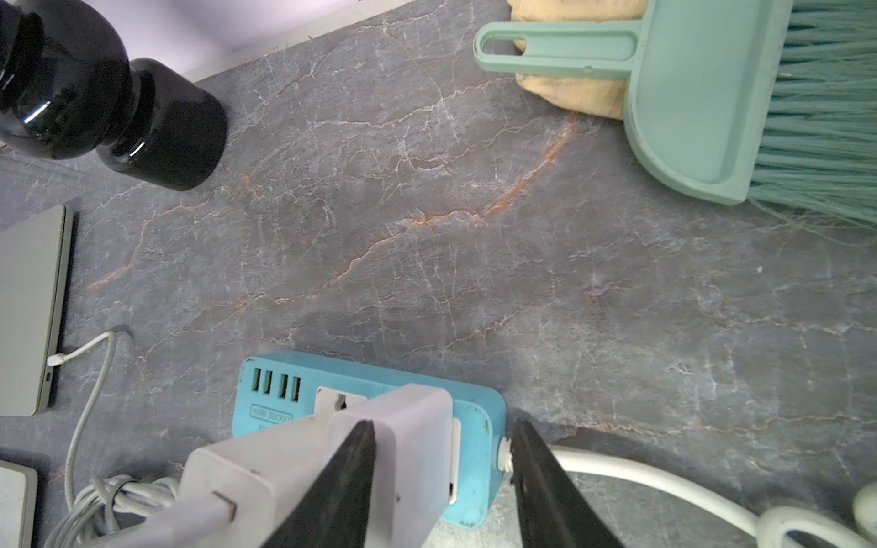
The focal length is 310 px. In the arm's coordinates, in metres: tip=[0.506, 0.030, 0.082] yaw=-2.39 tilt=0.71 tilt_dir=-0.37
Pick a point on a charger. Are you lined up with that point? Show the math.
Charger: pixel (409, 412)
Spot straight below the gripper: (475, 408)
Gap right in the image ≈ -0.012 m
Gap up in the image ≈ 0.008 m
Image right, in the arm's axes = (cos(yaw), sin(yaw)) = (cos(-2.39), sin(-2.39)) = (-0.731, -0.683)
Image up, in the arm's axes = (-sin(yaw), cos(yaw)) = (0.683, -0.731)
Move = gap right × image right + gap up × image up = -0.012 × (-0.731, -0.683) + 0.008 × (0.683, -0.731) = (0.014, 0.002) m
Target = tip + move = (0.506, 0.030) + (0.014, 0.002) = (0.520, 0.032) m
Length of the move = √(0.014² + 0.002²) = 0.014 m
Lined up (within 0.02 m)? 0.014 < 0.02, so yes
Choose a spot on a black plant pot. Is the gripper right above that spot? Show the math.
Black plant pot: pixel (156, 128)
Spot straight below the gripper: (475, 408)
Gap right in the image ≈ -0.244 m
Gap up in the image ≈ 0.171 m
Image right, in the arm's axes = (cos(yaw), sin(yaw)) = (cos(-2.39), sin(-2.39)) = (-0.731, -0.683)
Image up, in the arm's axes = (-sin(yaw), cos(yaw)) = (0.683, -0.731)
Move = gap right × image right + gap up × image up = -0.244 × (-0.731, -0.683) + 0.171 × (0.683, -0.731) = (0.295, 0.042) m
Target = tip + move = (0.506, 0.030) + (0.295, 0.042) = (0.801, 0.072) m
Length of the move = √(0.295² + 0.042²) = 0.298 m
Lined up (within 0.02 m)? 0.298 ≥ 0.02, so no
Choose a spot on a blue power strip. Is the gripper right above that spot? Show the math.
Blue power strip: pixel (265, 403)
Spot straight below the gripper: (475, 408)
Gap right in the image ≈ -0.126 m
Gap up in the image ≈ -0.008 m
Image right, in the arm's axes = (cos(yaw), sin(yaw)) = (cos(-2.39), sin(-2.39)) = (-0.731, -0.683)
Image up, in the arm's axes = (-sin(yaw), cos(yaw)) = (0.683, -0.731)
Move = gap right × image right + gap up × image up = -0.126 × (-0.731, -0.683) + (-0.008) × (0.683, -0.731) = (0.087, 0.092) m
Target = tip + move = (0.506, 0.030) + (0.087, 0.092) = (0.593, 0.122) m
Length of the move = √(0.087² + 0.092²) = 0.127 m
Lined up (within 0.02 m)? 0.127 ≥ 0.02, so no
